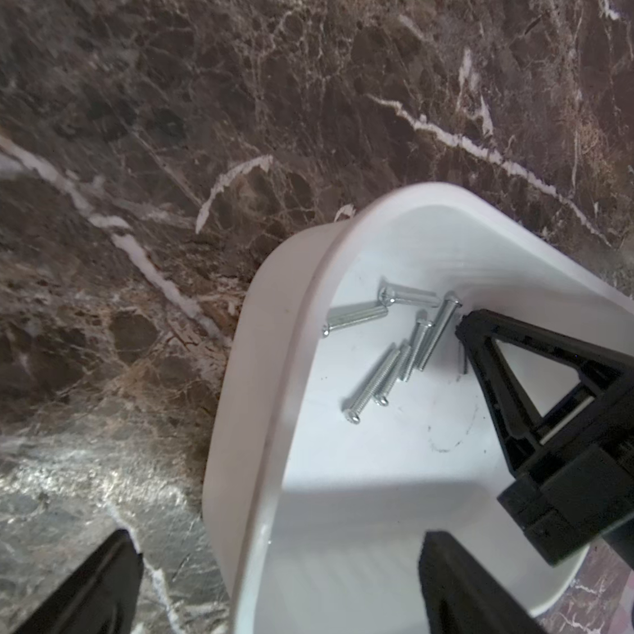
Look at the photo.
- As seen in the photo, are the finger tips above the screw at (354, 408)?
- No.
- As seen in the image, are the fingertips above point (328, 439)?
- No.
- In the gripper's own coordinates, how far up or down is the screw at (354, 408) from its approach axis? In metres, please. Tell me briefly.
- Shift 0.028m down.
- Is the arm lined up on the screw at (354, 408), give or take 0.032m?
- no
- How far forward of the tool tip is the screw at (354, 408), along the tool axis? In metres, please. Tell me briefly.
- The screw at (354, 408): 0.092m.
